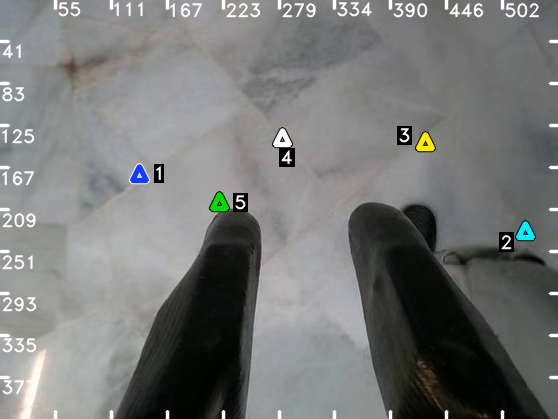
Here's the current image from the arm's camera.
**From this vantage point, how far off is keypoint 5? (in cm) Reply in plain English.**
It's 68.1 centimeters away.

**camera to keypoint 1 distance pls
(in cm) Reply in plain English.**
That's 69.7 centimeters.

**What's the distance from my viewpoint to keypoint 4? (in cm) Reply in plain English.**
Roughly 65.9 centimeters.

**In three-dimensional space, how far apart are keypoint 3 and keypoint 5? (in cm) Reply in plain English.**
Looks like 39.3 centimeters.

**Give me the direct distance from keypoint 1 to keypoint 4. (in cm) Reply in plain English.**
It comes to 28.9 centimeters.

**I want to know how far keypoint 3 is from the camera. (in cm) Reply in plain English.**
That's 63.0 centimeters.

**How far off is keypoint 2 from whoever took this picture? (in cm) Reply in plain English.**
The camera is 61.8 centimeters from keypoint 2.

